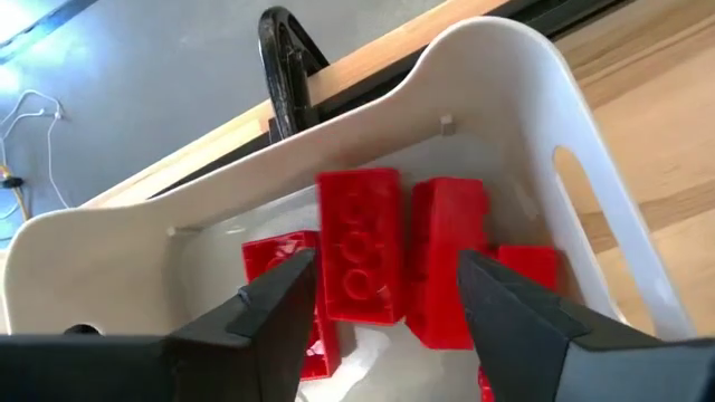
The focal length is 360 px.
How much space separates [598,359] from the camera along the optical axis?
0.180 ft

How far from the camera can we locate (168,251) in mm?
193

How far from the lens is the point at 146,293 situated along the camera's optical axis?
0.598 feet

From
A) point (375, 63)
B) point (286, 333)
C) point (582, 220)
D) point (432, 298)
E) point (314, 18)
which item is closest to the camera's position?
point (286, 333)

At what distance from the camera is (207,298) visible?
19.8 cm

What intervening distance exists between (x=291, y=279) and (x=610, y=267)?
0.145 m

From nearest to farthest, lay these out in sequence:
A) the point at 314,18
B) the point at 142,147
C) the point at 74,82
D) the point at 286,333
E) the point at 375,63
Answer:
the point at 286,333, the point at 375,63, the point at 314,18, the point at 142,147, the point at 74,82

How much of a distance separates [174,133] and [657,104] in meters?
1.398

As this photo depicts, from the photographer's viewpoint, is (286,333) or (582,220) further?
(582,220)

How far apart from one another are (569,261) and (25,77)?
2.096 metres

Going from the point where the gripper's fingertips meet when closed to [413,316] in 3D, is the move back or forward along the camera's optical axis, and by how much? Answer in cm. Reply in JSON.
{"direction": "forward", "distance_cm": 4.0}

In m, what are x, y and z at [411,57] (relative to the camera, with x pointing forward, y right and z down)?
(0.171, 0.024, -0.070)

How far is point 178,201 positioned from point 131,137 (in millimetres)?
1431

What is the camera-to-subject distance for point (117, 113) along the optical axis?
136.1 cm

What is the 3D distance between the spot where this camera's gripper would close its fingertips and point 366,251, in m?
0.046

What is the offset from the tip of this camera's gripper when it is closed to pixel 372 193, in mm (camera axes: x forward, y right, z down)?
(46, -5, -24)

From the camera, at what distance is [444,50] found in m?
0.108

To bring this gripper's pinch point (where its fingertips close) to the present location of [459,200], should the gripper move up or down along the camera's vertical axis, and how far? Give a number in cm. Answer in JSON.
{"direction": "up", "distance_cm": 2.1}

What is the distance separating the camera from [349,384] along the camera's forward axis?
6.93 inches

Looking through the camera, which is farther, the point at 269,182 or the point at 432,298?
the point at 269,182

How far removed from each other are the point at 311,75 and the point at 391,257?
10.9 centimetres

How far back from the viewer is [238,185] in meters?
0.160

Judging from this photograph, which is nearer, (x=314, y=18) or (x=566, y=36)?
(x=566, y=36)

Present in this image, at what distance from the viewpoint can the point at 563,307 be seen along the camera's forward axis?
7.0cm

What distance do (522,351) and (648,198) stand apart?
126mm

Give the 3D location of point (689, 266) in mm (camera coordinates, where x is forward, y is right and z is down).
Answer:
(149, 137, 26)

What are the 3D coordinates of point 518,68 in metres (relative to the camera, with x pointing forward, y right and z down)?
(0.103, 0.046, -0.039)
